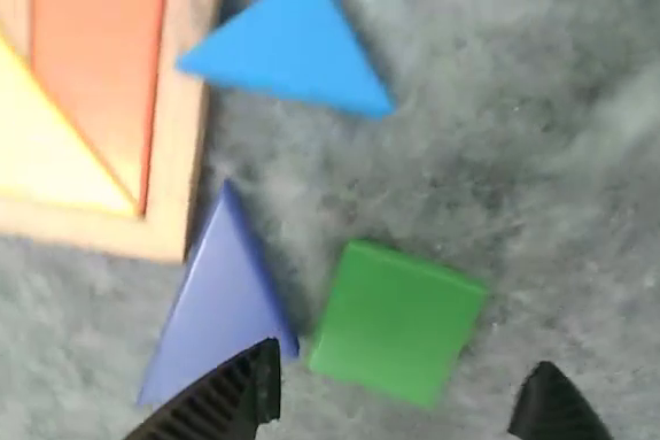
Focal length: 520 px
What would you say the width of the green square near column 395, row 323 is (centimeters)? About 3.6 cm
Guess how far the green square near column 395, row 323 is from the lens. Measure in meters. About 0.130 m
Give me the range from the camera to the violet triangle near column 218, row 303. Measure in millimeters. About 130 mm
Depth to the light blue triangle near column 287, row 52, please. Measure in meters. About 0.111 m
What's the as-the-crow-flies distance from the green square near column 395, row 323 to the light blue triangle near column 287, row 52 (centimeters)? About 6.8 cm
